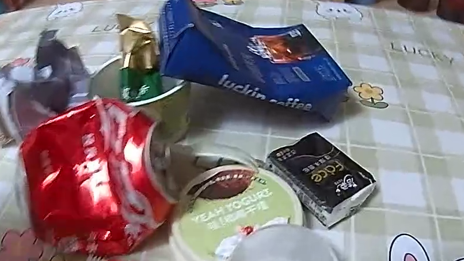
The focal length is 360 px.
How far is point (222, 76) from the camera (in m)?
0.23
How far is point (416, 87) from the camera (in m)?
0.33
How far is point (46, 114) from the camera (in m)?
0.22
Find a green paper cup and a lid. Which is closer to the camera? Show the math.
Green paper cup: at (170, 106), depth ≈ 25.8 cm
Lid: at (227, 203), depth ≈ 22.3 cm
Comparison: 22.3 < 25.8
Closer: lid
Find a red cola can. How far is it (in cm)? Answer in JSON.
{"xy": [96, 164], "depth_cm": 21.4}
